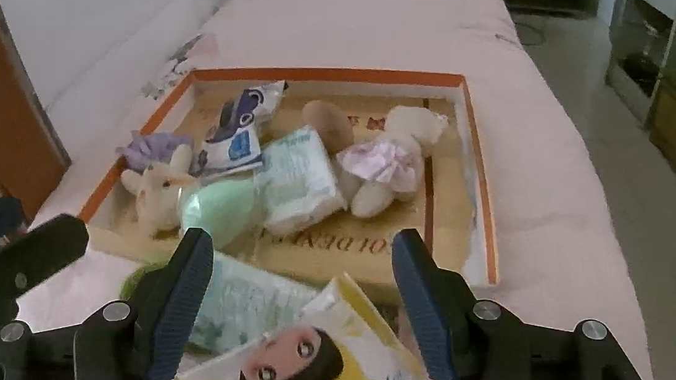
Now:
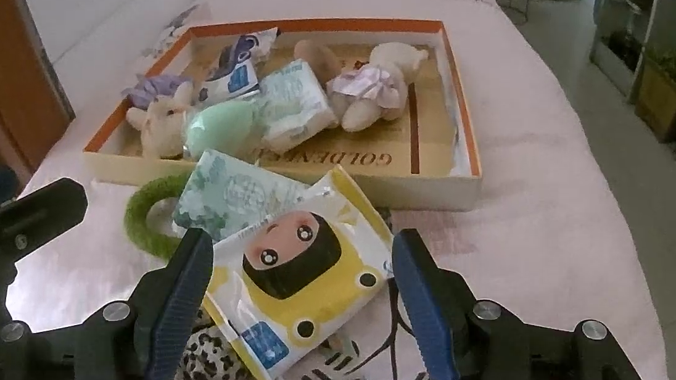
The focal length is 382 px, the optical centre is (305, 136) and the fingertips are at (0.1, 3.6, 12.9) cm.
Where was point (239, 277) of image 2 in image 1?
out of view
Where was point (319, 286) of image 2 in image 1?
out of view
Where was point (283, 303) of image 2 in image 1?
out of view
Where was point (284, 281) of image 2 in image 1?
out of view
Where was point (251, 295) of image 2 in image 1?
out of view
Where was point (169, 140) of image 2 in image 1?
[165, 216]
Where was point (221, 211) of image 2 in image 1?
[217, 321]
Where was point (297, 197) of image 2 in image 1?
[299, 309]
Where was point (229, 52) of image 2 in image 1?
[231, 111]
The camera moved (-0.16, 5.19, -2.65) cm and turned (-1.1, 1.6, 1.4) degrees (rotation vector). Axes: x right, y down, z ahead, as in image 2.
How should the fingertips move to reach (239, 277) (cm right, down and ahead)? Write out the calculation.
In image 1: out of view, so can't triangulate
Depth by eye ≈ 17.8 cm
Right of the camera ≈ -3.3 cm
Down from the camera ≈ 7.0 cm
Offset = (right, down, depth) − fingertips = (-3.3, 7.0, 17.8) − (0.1, 3.6, 12.9) = (-3.4, 3.4, 4.9) cm
Between the fingers? no
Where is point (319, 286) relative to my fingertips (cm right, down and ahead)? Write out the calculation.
In image 1: out of view, so can't triangulate
Depth by eye ≈ 18.5 cm
Right of the camera ≈ 0.7 cm
Down from the camera ≈ 7.7 cm
Offset = (right, down, depth) − fingertips = (0.7, 7.7, 18.5) − (0.1, 3.6, 12.9) = (0.6, 4.1, 5.6) cm
Between the fingers? no
